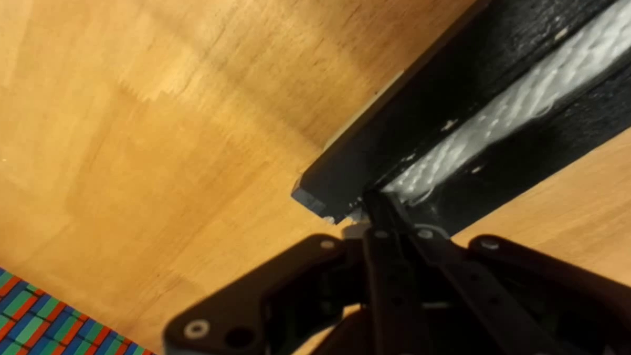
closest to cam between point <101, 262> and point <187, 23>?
point <187, 23>

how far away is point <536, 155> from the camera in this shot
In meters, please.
approx. 0.142 m

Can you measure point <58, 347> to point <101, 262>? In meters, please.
approx. 0.398 m

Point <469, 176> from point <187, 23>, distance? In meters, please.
approx. 0.156 m

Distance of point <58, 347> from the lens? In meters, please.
approx. 0.607 m

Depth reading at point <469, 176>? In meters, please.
approx. 0.152 m

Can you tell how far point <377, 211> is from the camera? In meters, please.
approx. 0.148 m

